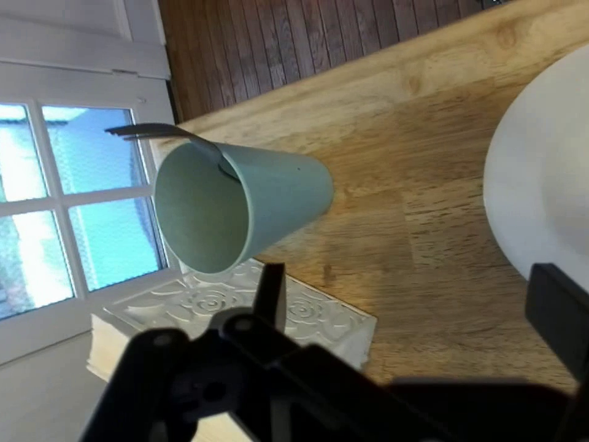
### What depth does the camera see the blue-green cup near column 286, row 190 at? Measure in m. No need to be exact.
0.31 meters

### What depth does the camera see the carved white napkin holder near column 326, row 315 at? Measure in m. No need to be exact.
0.37 meters

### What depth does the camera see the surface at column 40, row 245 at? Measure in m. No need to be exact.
1.48 meters

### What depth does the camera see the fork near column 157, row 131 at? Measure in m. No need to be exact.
0.26 meters

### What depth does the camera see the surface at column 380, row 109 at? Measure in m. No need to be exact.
0.35 meters

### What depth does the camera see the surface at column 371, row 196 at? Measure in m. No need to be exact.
0.37 meters

